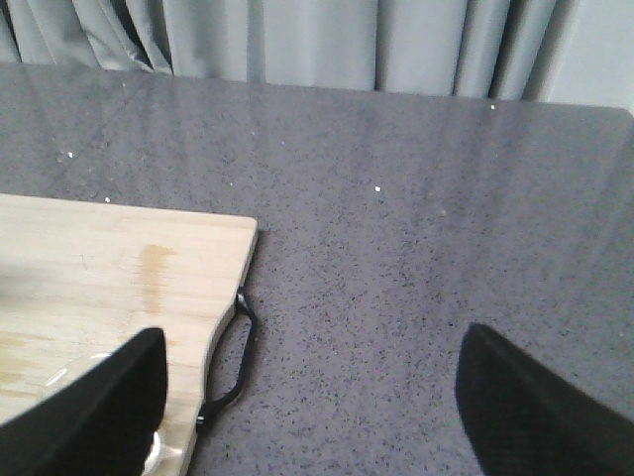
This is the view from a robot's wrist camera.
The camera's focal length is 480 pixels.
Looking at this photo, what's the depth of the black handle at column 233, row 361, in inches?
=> 13.3 in
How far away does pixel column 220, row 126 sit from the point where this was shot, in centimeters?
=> 59.4 cm
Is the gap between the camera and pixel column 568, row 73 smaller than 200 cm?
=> Yes
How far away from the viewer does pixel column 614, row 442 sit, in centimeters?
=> 6.8 cm
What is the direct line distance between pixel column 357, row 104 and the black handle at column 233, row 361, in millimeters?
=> 426 mm
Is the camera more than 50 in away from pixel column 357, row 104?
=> No
